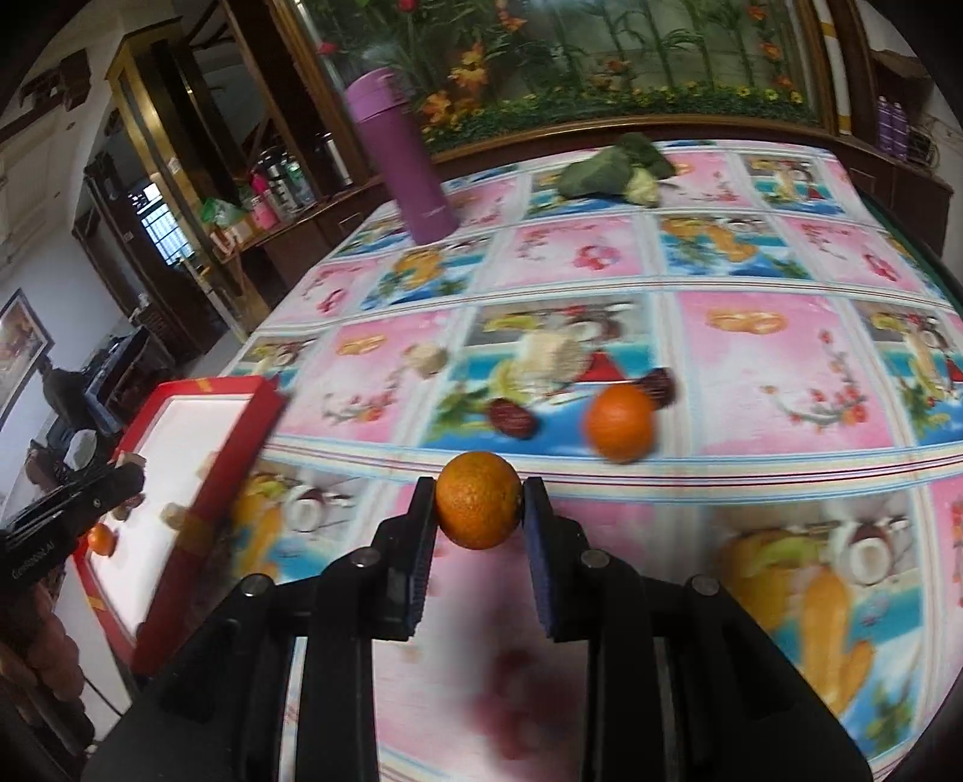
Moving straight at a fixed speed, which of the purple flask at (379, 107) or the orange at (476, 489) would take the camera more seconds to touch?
the purple flask
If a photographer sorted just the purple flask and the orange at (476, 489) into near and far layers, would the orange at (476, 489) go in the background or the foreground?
the foreground
